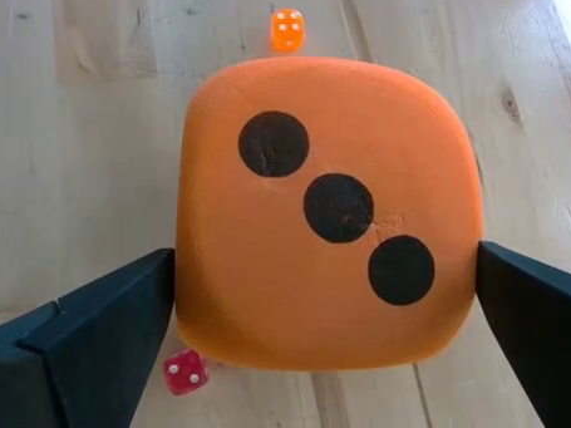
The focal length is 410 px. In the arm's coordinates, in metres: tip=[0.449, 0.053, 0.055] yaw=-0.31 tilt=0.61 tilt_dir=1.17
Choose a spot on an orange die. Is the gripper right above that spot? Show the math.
Orange die: at (326, 215)
Going straight down, the gripper lands at: (335, 268)
Gap right in the picture ≈ -0.004 m
Gap up in the picture ≈ 0.012 m
Picture right, in the arm's axes = (cos(yaw), sin(yaw)) = (cos(-0.31), sin(-0.31)) = (0.952, -0.305)
Picture up, in the arm's axes = (-sin(yaw), cos(yaw)) = (0.305, 0.952)
Move = gap right · picture right + gap up · picture up = -0.004 · (0.952, -0.305) + 0.012 · (0.305, 0.952) = (0.000, 0.013) m
Goal = tip + move = (0.449, 0.053) + (0.000, 0.013) = (0.449, 0.066) m
Distance to move = √(0.000² + 0.013²) = 0.013 m
Lined up (within 0.02 m)? 0.013 < 0.02, so yes
